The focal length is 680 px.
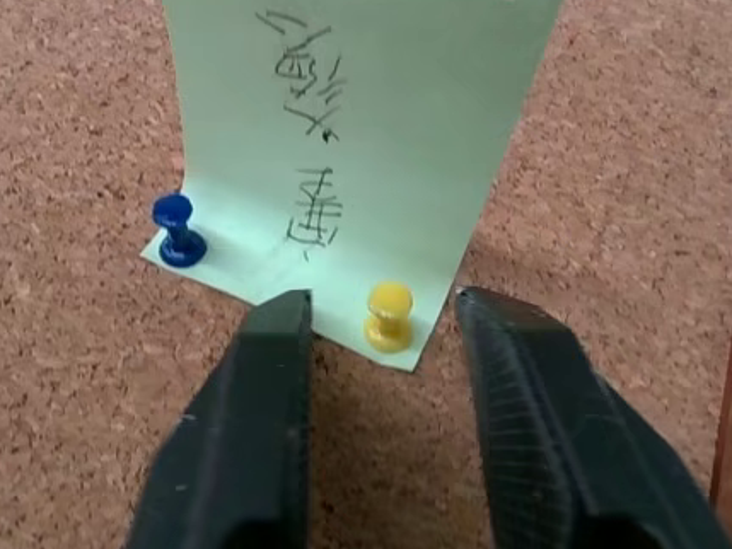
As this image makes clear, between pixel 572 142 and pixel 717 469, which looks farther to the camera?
pixel 572 142

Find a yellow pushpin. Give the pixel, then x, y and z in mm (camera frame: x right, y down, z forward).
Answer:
[389,317], at (3, 6, 100)

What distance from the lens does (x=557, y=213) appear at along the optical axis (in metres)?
0.126

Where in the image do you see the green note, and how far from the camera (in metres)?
(360, 98), 0.087 metres

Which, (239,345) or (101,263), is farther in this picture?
(101,263)

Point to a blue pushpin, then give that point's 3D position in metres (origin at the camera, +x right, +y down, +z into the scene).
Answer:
[176, 231], at (-0.030, -0.007, 0.106)

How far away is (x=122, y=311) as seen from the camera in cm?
10.6

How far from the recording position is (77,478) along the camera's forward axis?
9.2 centimetres

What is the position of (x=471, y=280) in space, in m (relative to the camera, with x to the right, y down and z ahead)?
(0.018, 0.001, 0.117)

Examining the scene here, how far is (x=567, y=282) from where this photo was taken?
0.119 m

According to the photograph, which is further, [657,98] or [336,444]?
[657,98]

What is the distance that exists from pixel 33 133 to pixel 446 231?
82 millimetres

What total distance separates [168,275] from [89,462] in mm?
32

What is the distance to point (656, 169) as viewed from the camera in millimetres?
135

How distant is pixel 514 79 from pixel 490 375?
37mm

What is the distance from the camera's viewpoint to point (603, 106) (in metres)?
0.143

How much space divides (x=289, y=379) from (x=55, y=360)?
46 mm

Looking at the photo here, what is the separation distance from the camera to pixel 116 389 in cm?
10.0

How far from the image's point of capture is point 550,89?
0.145m

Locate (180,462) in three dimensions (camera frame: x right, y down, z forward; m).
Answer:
(-0.019, 0.019, 0.066)
